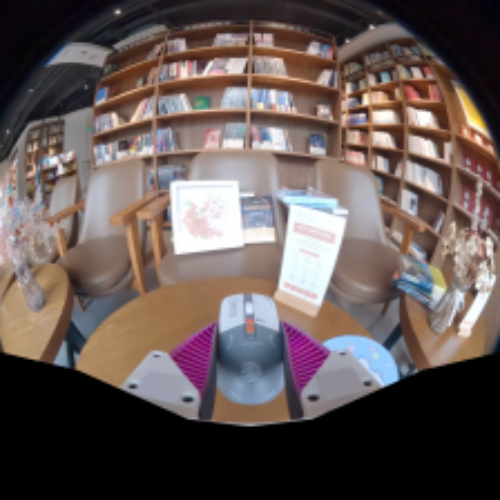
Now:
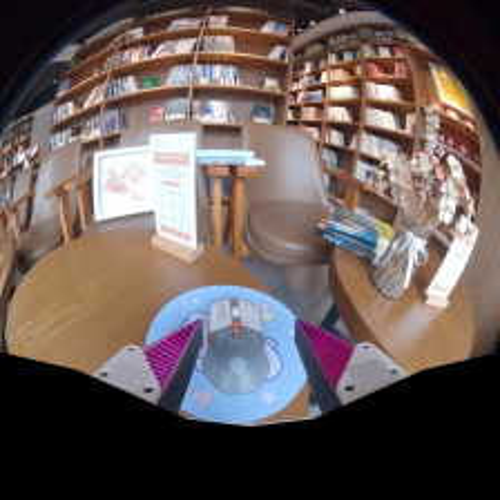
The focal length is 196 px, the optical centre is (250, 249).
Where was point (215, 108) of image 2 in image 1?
[273, 135]
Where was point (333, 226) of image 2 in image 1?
[404, 277]
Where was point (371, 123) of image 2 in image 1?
[414, 151]
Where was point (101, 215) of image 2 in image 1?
[181, 248]
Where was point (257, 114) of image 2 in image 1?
[313, 143]
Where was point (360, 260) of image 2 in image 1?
[421, 304]
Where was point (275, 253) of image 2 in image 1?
[351, 293]
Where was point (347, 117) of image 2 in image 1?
[391, 143]
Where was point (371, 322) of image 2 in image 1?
[427, 352]
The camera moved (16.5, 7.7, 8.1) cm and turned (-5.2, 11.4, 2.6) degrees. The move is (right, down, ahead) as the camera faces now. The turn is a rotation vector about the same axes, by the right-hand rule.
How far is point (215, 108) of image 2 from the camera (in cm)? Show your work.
Same point in image 1: (273, 135)
Lens distortion: too large to triangulate
Estimated depth ≈ 133.7 cm
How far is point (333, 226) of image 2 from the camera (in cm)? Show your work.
Same point in image 1: (404, 277)
Lens distortion: too large to triangulate
Estimated depth ≈ 43.9 cm
